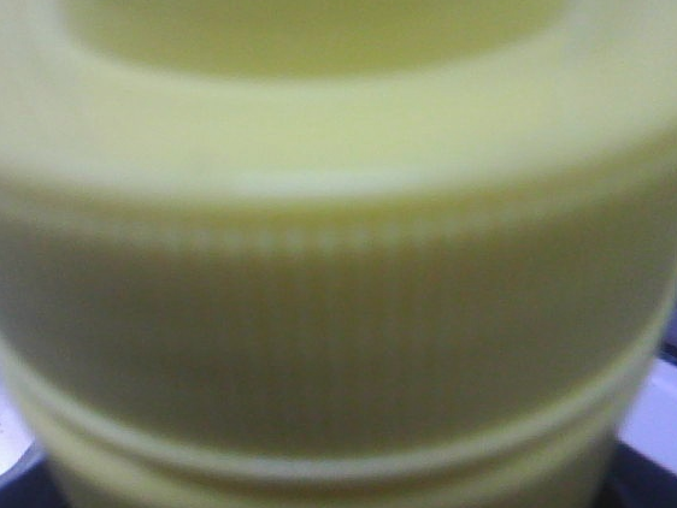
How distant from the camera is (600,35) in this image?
31.9 cm

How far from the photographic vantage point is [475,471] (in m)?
0.077

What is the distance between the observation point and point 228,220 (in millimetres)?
101

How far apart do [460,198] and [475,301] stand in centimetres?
2.3

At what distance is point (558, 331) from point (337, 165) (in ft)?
0.181

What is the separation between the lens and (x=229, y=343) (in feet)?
0.299

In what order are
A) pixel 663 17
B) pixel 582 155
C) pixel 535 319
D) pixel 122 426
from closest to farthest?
1. pixel 122 426
2. pixel 535 319
3. pixel 582 155
4. pixel 663 17

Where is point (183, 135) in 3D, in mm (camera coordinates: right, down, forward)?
(-61, -46, 230)

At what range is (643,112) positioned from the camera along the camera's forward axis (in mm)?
278

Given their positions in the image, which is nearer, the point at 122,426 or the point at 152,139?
the point at 122,426

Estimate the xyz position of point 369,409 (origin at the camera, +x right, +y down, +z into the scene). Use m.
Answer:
(0.004, 0.023, 0.088)

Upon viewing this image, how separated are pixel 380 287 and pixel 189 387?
0.035m

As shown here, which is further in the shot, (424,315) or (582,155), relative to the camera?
(582,155)

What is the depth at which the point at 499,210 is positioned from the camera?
0.383ft

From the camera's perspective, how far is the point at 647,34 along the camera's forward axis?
1.050 ft

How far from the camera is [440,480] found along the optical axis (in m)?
0.087

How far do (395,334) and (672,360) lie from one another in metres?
0.435

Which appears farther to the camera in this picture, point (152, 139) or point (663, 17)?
point (663, 17)

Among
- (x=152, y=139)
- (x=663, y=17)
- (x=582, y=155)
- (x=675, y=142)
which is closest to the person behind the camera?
(x=582, y=155)

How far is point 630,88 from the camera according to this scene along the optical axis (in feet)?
0.955

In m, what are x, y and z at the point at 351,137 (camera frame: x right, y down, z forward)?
(0.003, -0.028, 0.142)

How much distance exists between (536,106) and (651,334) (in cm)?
14.9
